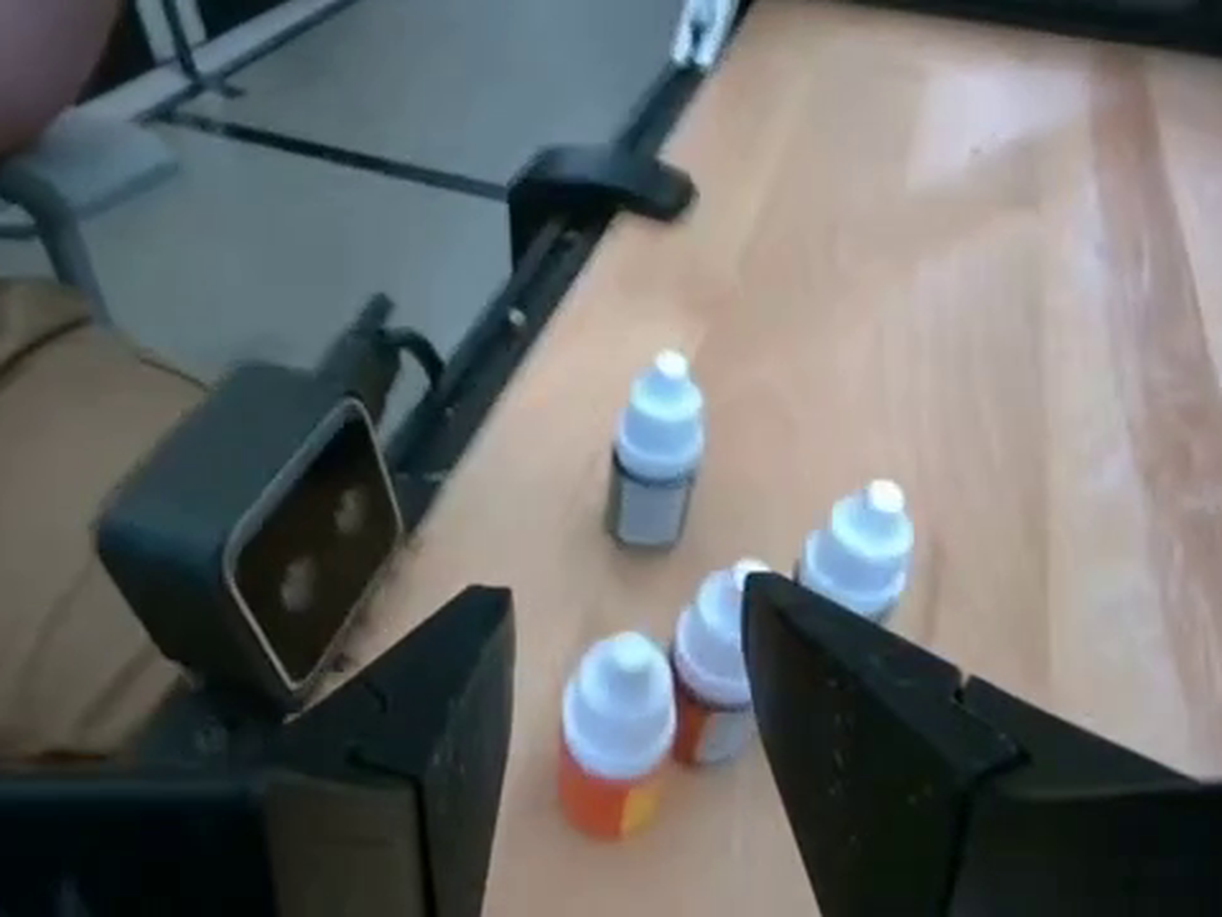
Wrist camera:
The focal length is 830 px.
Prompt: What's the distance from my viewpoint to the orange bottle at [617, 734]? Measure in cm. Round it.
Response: ~12 cm

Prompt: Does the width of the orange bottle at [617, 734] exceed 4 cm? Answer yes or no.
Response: no

